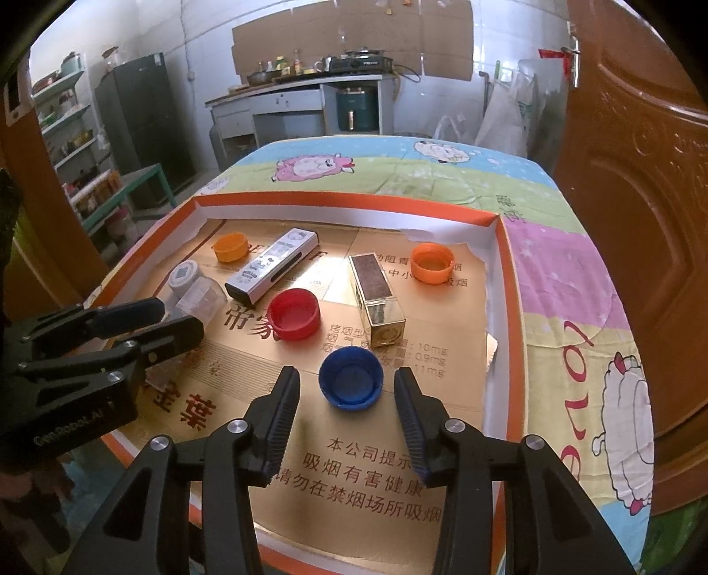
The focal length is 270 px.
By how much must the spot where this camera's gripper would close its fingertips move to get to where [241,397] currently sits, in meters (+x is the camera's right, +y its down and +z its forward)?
(-0.059, 0.015, 0.005)

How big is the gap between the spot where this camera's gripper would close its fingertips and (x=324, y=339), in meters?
0.032

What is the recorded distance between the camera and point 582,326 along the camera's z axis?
5.68 inches

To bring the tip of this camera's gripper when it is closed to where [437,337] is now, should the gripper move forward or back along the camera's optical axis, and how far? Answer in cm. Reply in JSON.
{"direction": "forward", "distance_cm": 1.9}

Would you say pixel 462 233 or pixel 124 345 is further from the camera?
pixel 462 233

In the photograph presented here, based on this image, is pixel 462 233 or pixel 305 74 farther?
pixel 305 74

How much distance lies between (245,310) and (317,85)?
5.091ft

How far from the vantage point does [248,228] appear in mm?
243

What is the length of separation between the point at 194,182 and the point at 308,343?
109.87 inches

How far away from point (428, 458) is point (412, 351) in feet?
0.259

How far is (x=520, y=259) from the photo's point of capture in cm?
19.2

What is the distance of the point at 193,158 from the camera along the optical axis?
2.184 m

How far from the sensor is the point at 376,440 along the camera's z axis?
0.381 feet

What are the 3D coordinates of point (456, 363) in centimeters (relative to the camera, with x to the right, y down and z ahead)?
(5.7, 3.2, 13.6)

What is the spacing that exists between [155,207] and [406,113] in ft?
7.193

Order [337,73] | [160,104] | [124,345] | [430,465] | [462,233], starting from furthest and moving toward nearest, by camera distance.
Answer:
1. [160,104]
2. [337,73]
3. [462,233]
4. [124,345]
5. [430,465]

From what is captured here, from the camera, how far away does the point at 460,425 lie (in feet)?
0.245

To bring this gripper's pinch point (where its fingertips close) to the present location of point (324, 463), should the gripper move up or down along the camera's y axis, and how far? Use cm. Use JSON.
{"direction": "down", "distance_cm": 3.7}

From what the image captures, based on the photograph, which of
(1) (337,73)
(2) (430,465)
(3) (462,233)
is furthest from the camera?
(1) (337,73)

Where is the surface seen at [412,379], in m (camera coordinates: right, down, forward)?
(0.026, 0.031, 0.106)

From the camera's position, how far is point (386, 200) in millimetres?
199

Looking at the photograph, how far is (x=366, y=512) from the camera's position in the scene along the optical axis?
0.094m

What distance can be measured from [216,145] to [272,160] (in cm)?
194.3

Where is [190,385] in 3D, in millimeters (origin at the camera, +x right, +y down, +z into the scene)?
(-96, 50, 140)

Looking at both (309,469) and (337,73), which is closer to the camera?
(309,469)

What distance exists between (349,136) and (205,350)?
458 mm

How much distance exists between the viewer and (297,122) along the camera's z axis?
1593 mm
